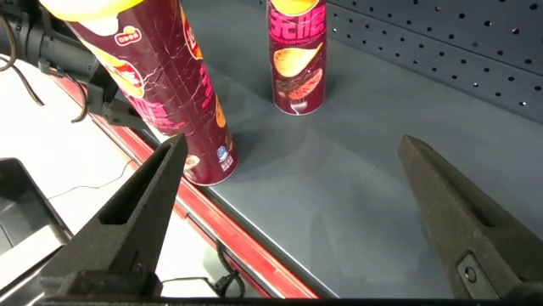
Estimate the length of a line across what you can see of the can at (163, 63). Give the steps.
Actual span ≈ 5.7 cm
Edges: (126, 95), (195, 38)
Span in the image = √((195 − 126)² + (95 − 38)²) = 89 px
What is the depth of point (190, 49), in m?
0.17
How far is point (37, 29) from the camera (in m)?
0.26
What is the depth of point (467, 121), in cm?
32.2
